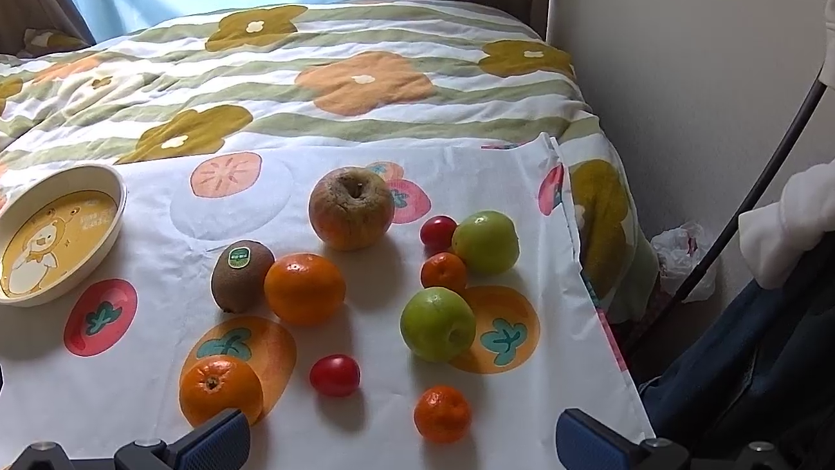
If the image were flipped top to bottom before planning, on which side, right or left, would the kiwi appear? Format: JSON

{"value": "left"}

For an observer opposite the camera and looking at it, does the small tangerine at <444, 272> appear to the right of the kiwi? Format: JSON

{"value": "no"}

